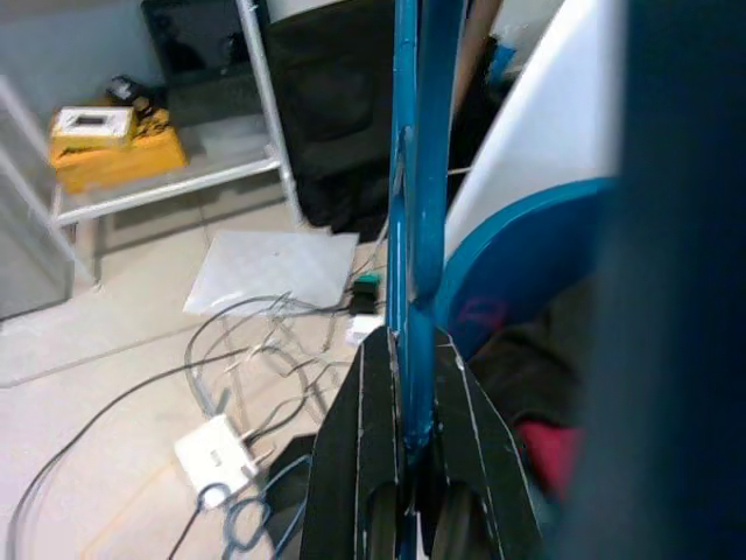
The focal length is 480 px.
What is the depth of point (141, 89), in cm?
102.2
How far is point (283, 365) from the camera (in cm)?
95.7
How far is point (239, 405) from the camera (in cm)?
91.3
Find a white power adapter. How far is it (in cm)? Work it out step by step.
Pixel: (213, 455)
Edges: (194, 429), (235, 493)
Size in pixels = √((235 − 194)² + (493 − 429)²) = 76 px
Actual size ≈ 13.9 cm
Depth = focal length × actual size ÷ size in pixels = 480 × 13.9 ÷ 76 = 87.8 cm
